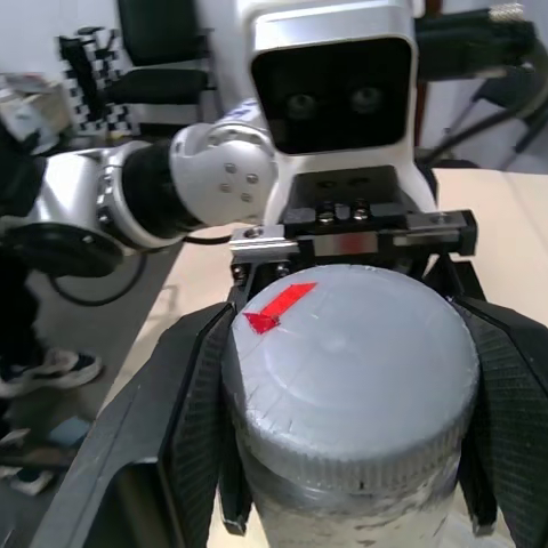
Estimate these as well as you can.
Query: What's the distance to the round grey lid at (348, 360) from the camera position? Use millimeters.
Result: about 77 mm
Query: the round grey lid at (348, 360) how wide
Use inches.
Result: about 1.7 in
